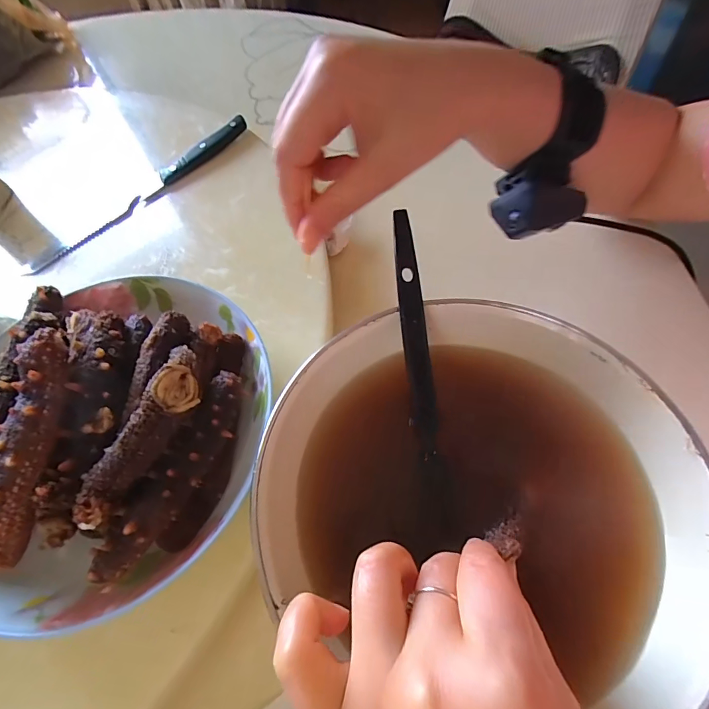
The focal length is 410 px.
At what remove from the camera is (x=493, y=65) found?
7.85 inches

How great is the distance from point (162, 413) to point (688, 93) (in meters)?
1.761

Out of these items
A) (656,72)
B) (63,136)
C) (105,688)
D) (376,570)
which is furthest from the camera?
(656,72)

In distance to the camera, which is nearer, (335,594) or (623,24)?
(335,594)

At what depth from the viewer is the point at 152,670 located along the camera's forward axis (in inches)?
7.83

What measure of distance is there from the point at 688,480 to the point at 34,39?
0.818 metres

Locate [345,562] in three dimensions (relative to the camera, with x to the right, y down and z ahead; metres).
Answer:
(-0.005, 0.109, 0.214)

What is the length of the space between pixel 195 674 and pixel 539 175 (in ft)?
1.153

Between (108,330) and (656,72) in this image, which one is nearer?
(108,330)

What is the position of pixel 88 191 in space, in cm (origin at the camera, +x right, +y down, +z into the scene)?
(-30.9, -18.9, 47.2)

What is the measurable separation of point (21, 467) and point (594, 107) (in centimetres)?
35.9

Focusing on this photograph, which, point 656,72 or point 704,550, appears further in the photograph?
point 656,72

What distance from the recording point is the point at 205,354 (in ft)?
0.777

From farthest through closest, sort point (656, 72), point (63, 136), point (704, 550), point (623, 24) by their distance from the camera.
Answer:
point (656, 72) > point (623, 24) > point (63, 136) > point (704, 550)

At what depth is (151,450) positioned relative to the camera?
19.3 centimetres

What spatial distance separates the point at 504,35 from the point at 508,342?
118.6 cm

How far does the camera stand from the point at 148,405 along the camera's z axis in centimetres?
19.5

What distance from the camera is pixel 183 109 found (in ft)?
1.420

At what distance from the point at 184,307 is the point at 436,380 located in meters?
0.173

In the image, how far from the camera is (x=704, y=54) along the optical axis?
3.753 feet

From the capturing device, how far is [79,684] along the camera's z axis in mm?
198

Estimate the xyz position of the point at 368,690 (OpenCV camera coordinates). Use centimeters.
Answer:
(0.4, 10.5, 12.7)

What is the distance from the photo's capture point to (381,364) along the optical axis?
24.5 centimetres
